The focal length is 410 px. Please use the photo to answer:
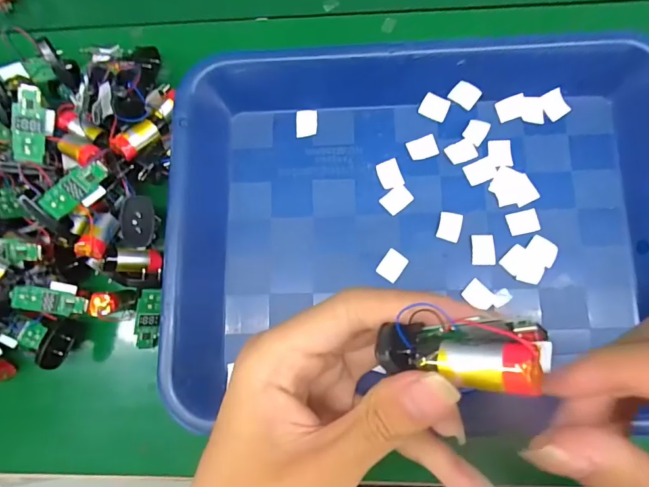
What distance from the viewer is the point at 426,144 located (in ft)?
0.97

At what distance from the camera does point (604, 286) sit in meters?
0.26

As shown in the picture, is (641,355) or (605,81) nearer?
(641,355)

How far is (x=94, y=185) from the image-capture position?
256 mm

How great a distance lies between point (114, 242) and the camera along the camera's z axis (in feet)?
0.92

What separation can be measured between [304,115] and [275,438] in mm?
232

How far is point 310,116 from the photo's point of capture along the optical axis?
31.0 centimetres

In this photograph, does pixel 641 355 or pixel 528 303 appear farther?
pixel 528 303

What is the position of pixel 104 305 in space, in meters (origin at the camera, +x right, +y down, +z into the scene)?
(-0.140, 0.039, 0.269)

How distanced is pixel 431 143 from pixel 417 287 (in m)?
0.10

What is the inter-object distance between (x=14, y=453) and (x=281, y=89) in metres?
0.43

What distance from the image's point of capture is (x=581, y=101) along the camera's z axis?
0.28 m

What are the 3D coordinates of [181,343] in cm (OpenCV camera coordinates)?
(-9.1, 6.4, 26.9)

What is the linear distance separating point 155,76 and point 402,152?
0.20 m

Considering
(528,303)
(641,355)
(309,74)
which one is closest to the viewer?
(641,355)

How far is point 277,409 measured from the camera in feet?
0.49

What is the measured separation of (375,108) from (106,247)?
209 millimetres

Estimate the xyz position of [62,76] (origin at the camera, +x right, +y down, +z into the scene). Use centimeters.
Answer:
(-18.6, -11.9, 30.3)

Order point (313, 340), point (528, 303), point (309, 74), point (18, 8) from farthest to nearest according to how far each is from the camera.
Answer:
point (18, 8) > point (309, 74) > point (528, 303) > point (313, 340)

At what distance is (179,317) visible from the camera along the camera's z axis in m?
0.27

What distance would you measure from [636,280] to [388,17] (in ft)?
0.86

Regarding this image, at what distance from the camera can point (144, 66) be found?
31.2 cm

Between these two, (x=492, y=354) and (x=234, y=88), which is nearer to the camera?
(x=492, y=354)
